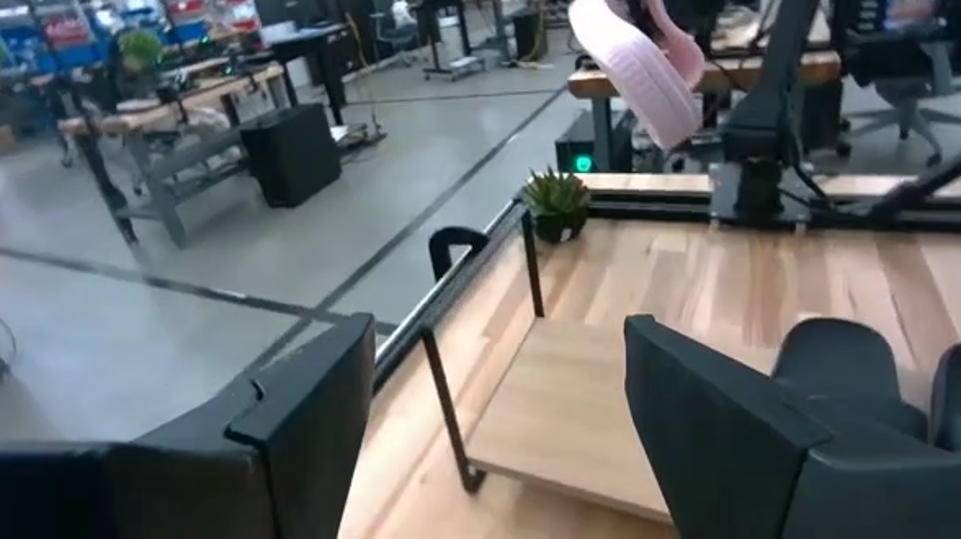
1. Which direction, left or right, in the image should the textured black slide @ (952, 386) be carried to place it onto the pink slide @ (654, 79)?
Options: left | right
left
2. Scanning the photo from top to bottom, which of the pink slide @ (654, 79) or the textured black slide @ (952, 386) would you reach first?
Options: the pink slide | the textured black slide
the pink slide
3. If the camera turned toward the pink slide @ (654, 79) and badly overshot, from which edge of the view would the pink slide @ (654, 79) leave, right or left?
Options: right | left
left
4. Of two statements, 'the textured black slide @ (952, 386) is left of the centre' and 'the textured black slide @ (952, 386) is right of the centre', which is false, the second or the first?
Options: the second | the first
the first
